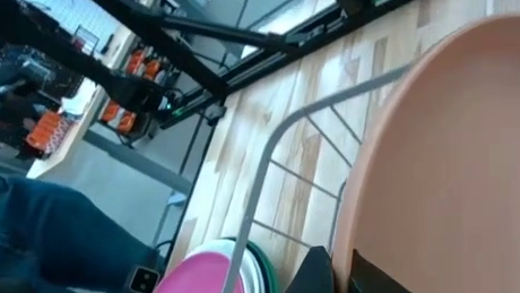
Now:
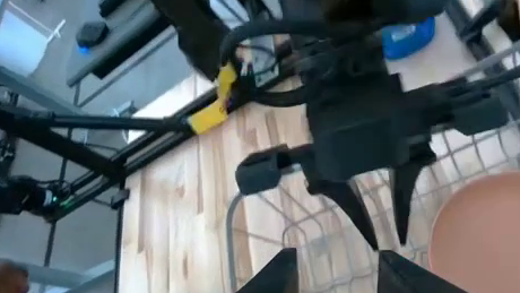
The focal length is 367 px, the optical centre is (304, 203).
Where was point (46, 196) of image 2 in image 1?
[162, 101]
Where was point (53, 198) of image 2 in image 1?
[168, 105]
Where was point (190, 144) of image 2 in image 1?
[291, 68]
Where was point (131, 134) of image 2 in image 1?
[244, 52]
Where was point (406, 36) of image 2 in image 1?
out of view
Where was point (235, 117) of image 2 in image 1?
[344, 42]
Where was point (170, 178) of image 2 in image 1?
[263, 101]
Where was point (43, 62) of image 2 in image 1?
out of view
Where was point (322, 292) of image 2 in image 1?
hidden
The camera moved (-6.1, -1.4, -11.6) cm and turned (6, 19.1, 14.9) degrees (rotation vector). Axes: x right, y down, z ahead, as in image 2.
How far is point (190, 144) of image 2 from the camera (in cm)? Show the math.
Match in image 1: (291, 68)
Lens distortion: small
Without the rotation = (291, 68) rotated by (-6, -19.1, -14.9) degrees = (134, 125)
Disparity in x = 134 - 190 = -56 px
Pixels from centre = 134 - 304 = -170 px
Depth = (focal length · move right - pixels from centre · move ahead) / disparity = (367 · (-6.1) - (-170) · (-11.6)) / (-56) = (-2238.7 - 1972) / (-56) = -4210.7 / (-56) = 75.2 cm
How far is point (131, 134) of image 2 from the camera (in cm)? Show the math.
Match in image 1: (244, 52)
Lens distortion: small
Without the rotation = (244, 52) rotated by (-6, -19.1, -14.9) degrees = (74, 117)
Disparity in x = 74 - 131 = -57 px
Pixels from centre = 74 - 304 = -230 px
Depth = (focal length · move right - pixels from centre · move ahead) / disparity = (367 · (-6.1) - (-230) · (-11.6)) / (-57) = (-2238.7 - 2668) / (-57) = -4906.7 / (-57) = 86.1 cm
